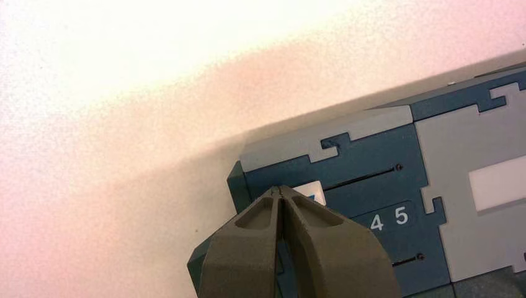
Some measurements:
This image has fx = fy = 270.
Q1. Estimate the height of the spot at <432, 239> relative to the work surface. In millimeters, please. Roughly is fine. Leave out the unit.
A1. 86

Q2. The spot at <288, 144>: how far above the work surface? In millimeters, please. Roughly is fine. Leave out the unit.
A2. 86

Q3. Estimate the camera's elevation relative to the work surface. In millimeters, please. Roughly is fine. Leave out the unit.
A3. 234

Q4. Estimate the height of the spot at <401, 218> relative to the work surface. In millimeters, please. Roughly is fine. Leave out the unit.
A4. 86

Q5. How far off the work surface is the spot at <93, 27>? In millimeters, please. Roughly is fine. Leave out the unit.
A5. 0

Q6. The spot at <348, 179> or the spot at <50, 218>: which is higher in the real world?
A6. spot at <348, 179>

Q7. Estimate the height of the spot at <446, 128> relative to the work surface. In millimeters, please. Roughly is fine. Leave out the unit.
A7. 86

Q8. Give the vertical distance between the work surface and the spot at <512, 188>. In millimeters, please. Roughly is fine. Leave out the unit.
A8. 85

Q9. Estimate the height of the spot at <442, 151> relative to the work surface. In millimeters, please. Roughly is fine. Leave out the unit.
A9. 86

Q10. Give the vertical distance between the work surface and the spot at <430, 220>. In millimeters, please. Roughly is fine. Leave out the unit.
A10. 86

